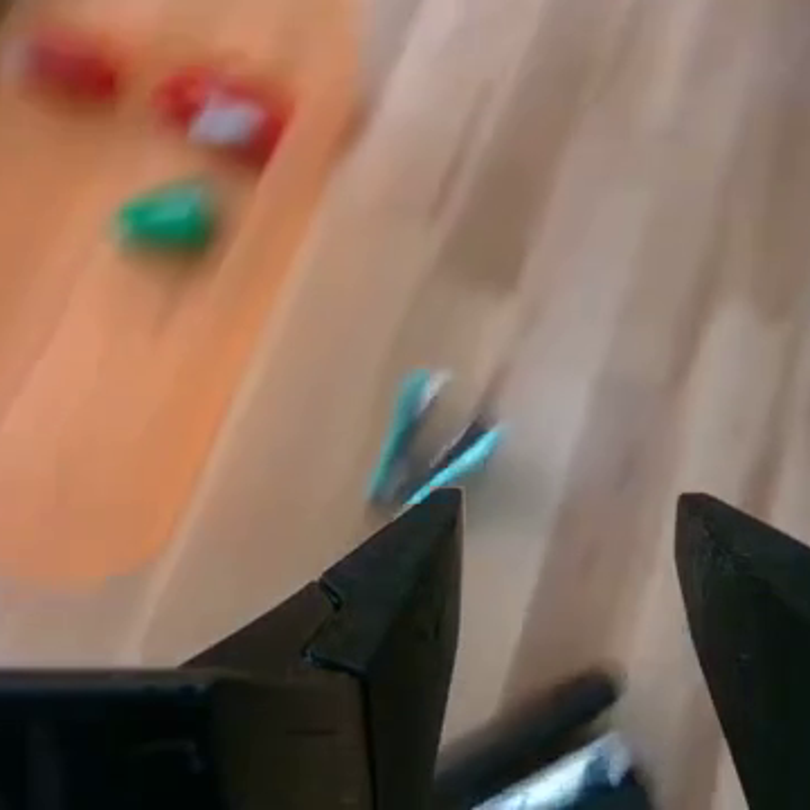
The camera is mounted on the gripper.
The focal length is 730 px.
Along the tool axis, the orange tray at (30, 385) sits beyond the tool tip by 184 mm.
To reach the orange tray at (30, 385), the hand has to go left.
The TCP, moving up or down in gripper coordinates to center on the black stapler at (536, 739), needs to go 134 mm down.
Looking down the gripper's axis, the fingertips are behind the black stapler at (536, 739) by 98 mm.
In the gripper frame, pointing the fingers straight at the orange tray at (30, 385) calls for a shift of 206 mm left and 35 mm down.
